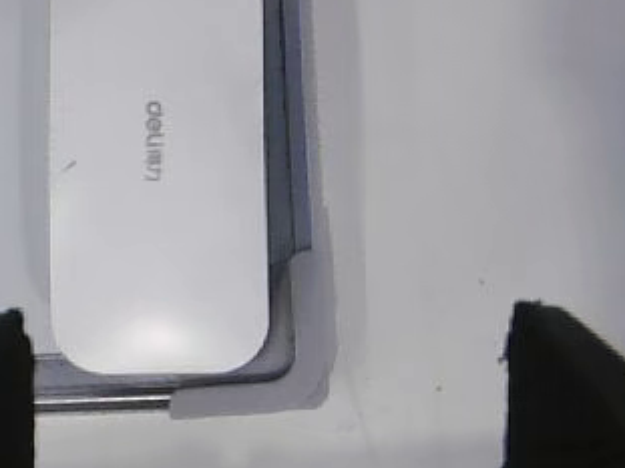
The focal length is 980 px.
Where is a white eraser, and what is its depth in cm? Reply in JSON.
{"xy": [159, 270], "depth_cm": 27.3}
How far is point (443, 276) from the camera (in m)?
0.312
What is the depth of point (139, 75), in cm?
27.5
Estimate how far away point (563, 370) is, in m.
0.101
